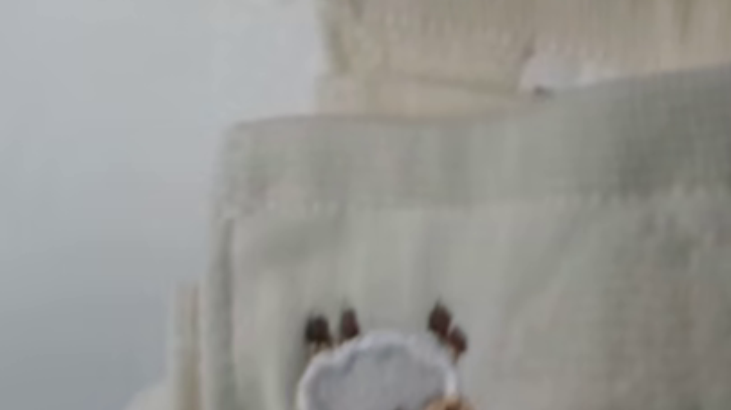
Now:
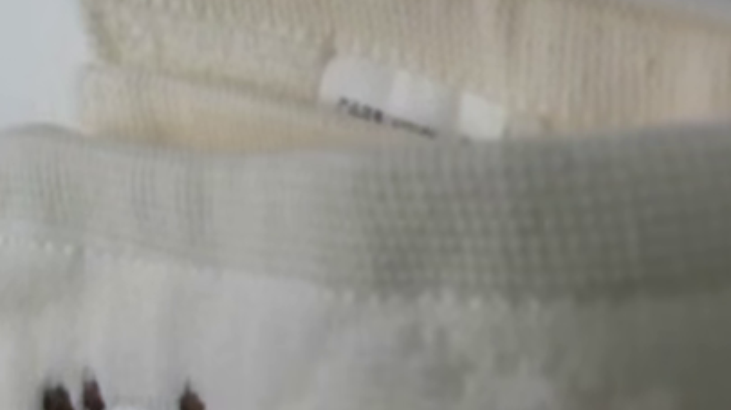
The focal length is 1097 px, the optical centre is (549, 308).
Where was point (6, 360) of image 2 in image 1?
[278, 296]
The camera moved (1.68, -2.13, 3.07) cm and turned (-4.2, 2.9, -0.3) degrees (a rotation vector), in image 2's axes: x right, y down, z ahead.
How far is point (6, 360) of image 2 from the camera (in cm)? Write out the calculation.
Same point in image 1: (278, 296)
Lens distortion: small
Without the rotation = (278, 296) rotated by (4.2, -2.9, 0.3) degrees = (217, 213)
Disparity in x = 217 − 6 = 211 px
Pixels from centre = 217 − 549 = -332 px
Depth = (focal length × move right − pixels from centre × move ahead) ÷ disparity = (1097 × 1.68 − (-332) × 3.07) ÷ 211 = (1842.96 − (-1019.24)) ÷ 211 = 2862.2 ÷ 211 = 13.6 cm
